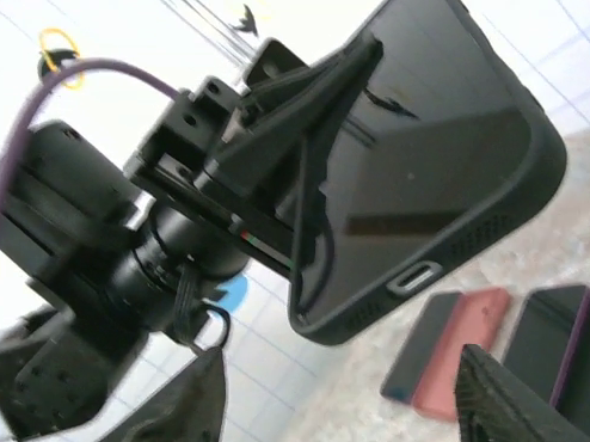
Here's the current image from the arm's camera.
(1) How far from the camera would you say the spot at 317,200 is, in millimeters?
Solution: 148
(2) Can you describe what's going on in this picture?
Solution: A black robotic hand with jointed fingers is holding a flat, dark, phone-like object with rounded corners. Below it, more flat rectangular items, some black and one reddish-pink, lie on a pale speckled surface. The background is bright and blurry.
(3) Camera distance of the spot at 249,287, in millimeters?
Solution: 832
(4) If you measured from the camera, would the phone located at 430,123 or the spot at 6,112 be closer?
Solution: phone located at 430,123
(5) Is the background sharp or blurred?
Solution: The background is blurred.
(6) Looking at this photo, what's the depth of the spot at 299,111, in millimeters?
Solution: 180
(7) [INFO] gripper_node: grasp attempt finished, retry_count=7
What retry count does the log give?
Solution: 7 retries
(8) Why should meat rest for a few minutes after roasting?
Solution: Resting helps the meat hold on to its juices when it is cut.
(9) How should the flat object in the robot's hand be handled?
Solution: Gently, by its edges, without dropping it.
